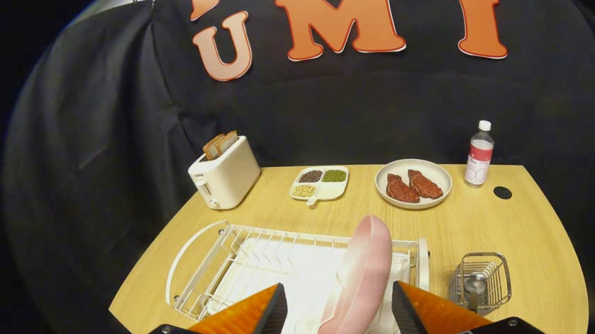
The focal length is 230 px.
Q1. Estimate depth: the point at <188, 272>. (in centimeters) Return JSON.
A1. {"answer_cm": 45.4}

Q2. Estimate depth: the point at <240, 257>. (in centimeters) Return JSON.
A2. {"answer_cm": 44.9}

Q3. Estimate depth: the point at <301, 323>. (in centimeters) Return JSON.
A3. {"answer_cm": 28.6}

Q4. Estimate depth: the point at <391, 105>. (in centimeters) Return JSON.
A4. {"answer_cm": 60.1}

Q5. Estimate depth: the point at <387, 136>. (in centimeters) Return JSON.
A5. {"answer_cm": 65.8}

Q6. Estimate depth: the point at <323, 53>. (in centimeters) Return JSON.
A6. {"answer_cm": 59.1}

